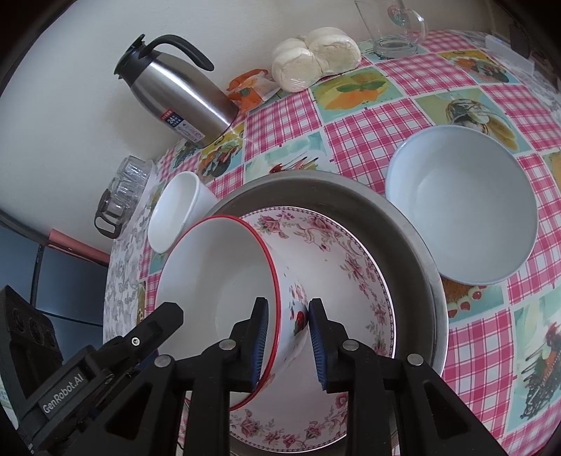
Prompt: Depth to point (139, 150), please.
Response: Point (139, 150) lies at roughly 0.533 m from the camera.

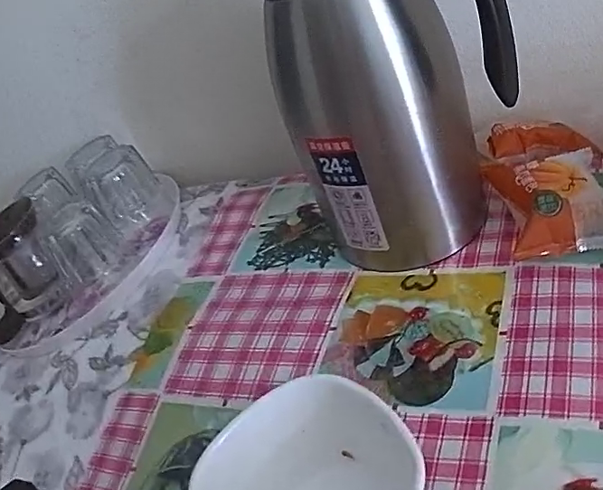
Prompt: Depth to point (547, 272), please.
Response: Point (547, 272) lies at roughly 0.357 m from the camera.

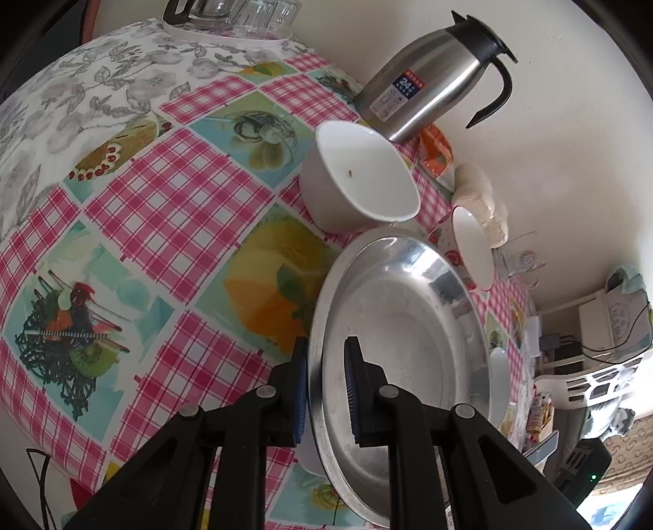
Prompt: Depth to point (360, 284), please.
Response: Point (360, 284) lies at roughly 0.183 m from the camera.

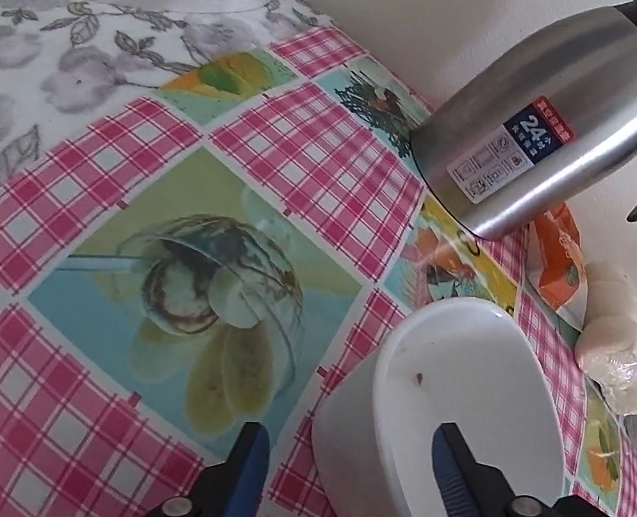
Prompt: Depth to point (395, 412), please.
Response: Point (395, 412) lies at roughly 0.180 m from the camera.

